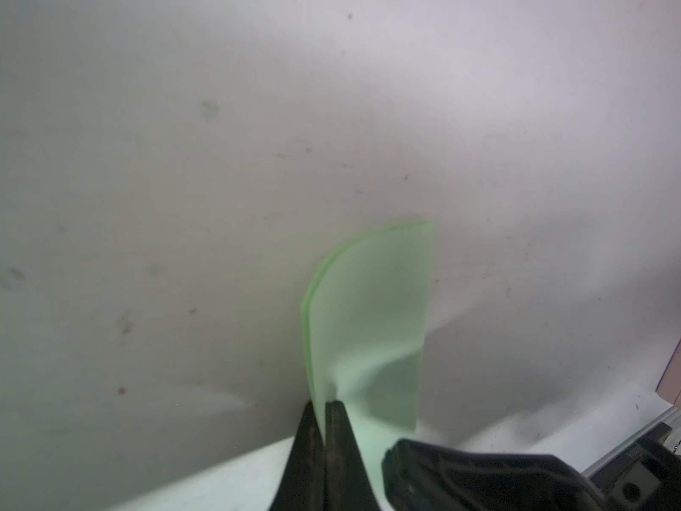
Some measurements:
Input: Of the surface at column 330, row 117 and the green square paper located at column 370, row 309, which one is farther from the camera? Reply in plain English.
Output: Farther: the green square paper located at column 370, row 309
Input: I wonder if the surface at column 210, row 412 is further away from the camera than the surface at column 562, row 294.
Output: No.
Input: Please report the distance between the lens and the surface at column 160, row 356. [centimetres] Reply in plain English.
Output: It's roughly 6.7 cm from the lens.
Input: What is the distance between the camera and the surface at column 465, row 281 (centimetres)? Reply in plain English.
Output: Roughly 10.8 cm.
